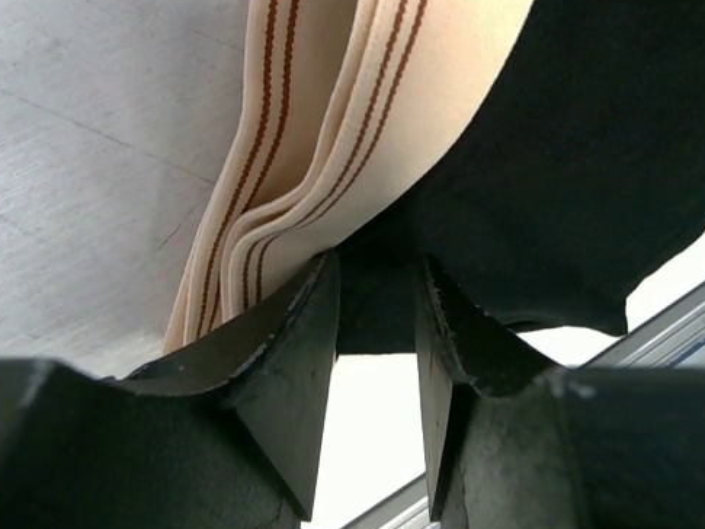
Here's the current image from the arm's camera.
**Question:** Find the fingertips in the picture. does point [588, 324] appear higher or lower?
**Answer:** lower

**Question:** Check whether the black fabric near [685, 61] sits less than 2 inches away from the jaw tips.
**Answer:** no

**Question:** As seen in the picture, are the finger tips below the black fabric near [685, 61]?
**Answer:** yes

